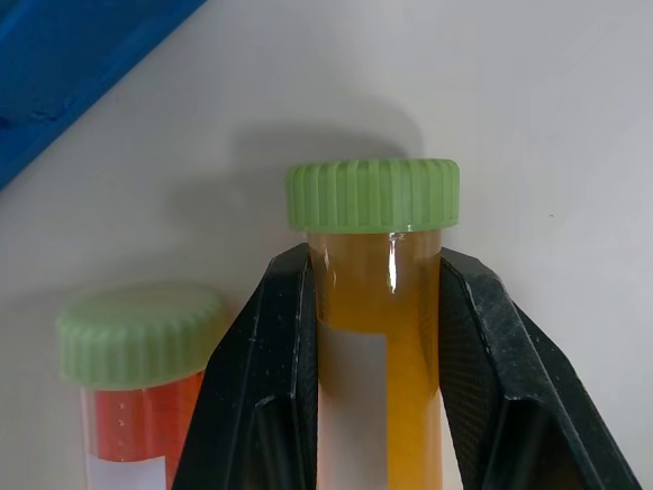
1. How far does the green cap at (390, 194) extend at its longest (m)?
Approximately 0.033 metres.
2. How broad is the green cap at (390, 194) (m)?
roughly 0.013 metres
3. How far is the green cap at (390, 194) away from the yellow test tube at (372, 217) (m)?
~0.005 metres
